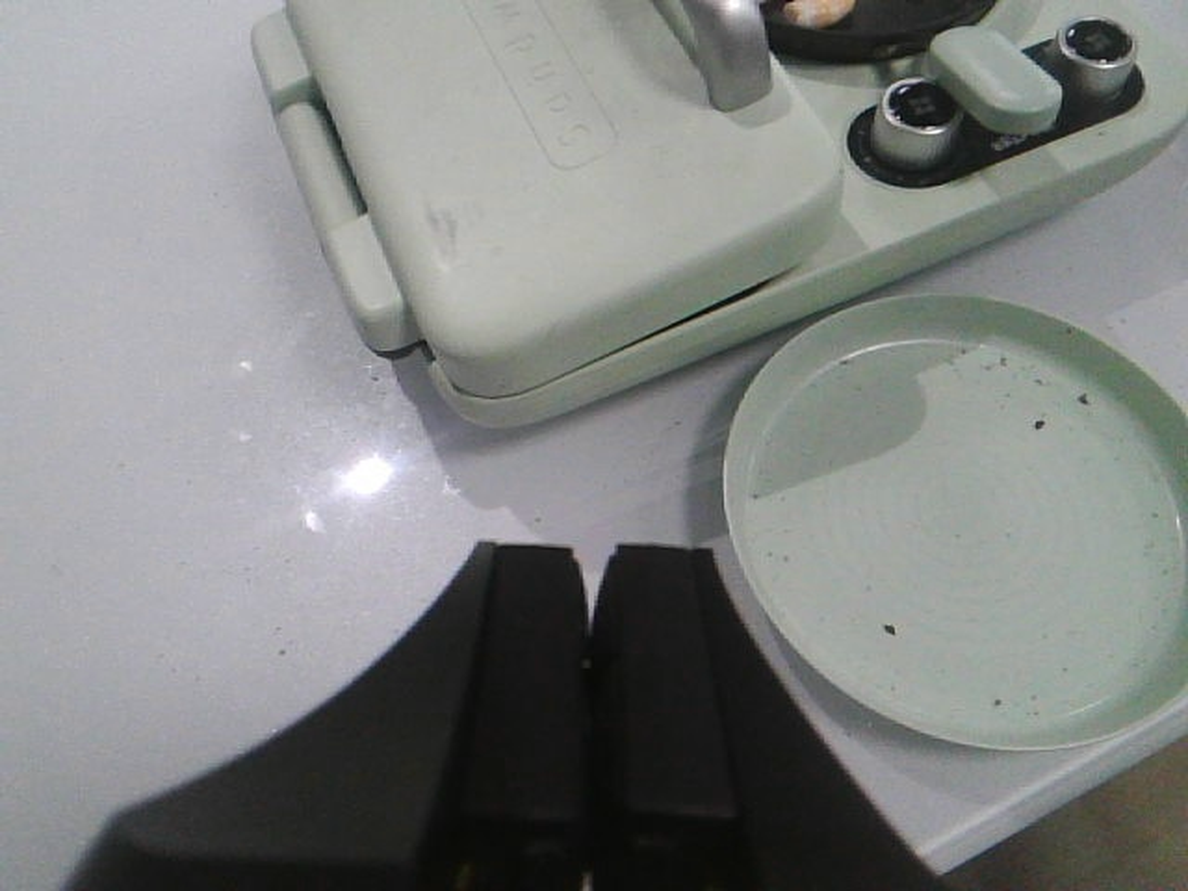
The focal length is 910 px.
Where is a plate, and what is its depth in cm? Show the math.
Pixel: (958, 474)
Opposite edges: (955, 296), (955, 741)
Apparent span = 741 - 296 = 445 px
Real span ≈ 18.3 cm
Depth = focal length × real span / apparent span = 910 × 18.3 / 445 = 37.4 cm
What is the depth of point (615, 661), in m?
0.092
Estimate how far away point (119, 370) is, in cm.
42.8
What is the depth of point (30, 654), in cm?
36.1
